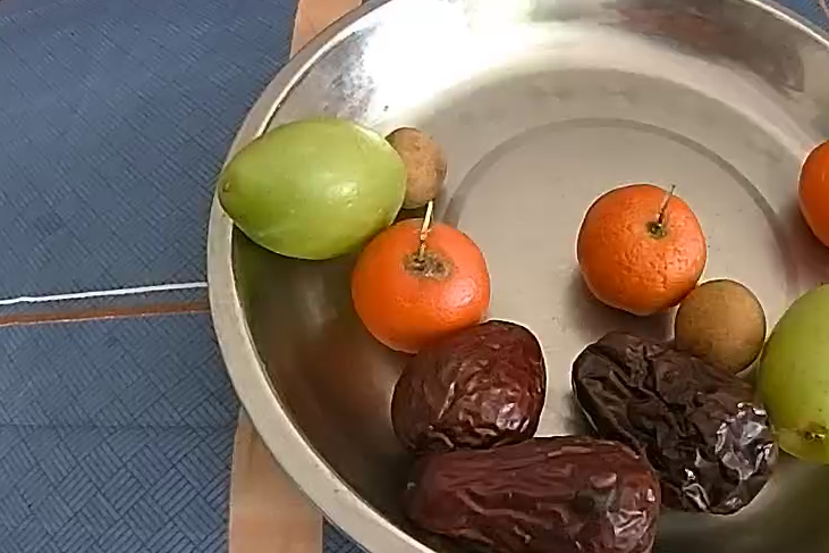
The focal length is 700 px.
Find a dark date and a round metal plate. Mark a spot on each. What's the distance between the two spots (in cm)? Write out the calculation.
Dark date: pixel (561, 503), depth ≈ 13.9 cm
Round metal plate: pixel (556, 78), depth ≈ 23.4 cm
Offset in the image plane ≈ 13.4 cm
Depth offset = 23.4 - 13.9 = 9.5 cm
Total distance = √(offset in the image plane² + depth offset²) = √(13.4² + 9.5²) = 16.4 cm
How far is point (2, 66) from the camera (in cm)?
25.4
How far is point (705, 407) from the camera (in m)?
0.15
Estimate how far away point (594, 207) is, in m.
0.18
